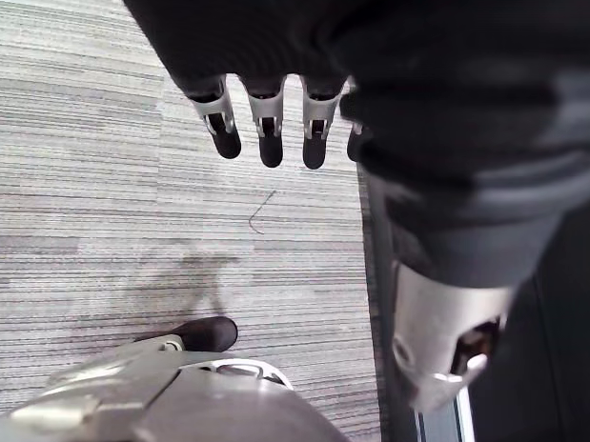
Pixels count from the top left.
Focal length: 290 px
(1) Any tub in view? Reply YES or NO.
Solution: NO
